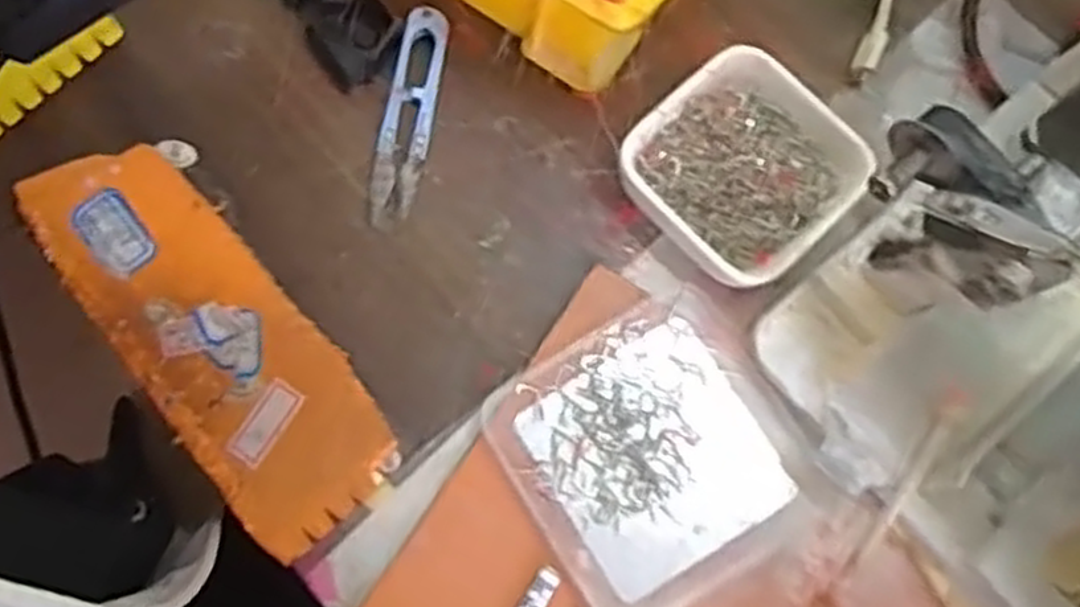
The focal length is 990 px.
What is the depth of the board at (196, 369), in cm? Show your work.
Edge pixels: (76, 158), (347, 518)
Physical size ≈ 18.7 cm
Size in pixels = √((347 − 76)² + (518 − 158)²) = 451 px
Depth = focal length × physical size / size in pixels = 990 × 18.7 / 451 = 41.0 cm
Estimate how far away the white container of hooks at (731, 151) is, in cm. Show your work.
Edge pixels: (670, 91), (818, 241)
Physical size ≈ 8.9 cm
Size in pixels = √((818 − 670)² + (241 − 91)²) = 211 px
Depth = focal length × physical size / size in pixels = 990 × 8.9 / 211 = 41.8 cm
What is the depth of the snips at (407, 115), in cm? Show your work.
Edge pixels: (432, 7), (384, 227)
Physical size ≈ 10.0 cm
Size in pixels = √((432 − 384)² + (227 − 7)²) = 225 px
Depth = focal length × physical size / size in pixels = 990 × 10.0 / 225 = 44.0 cm
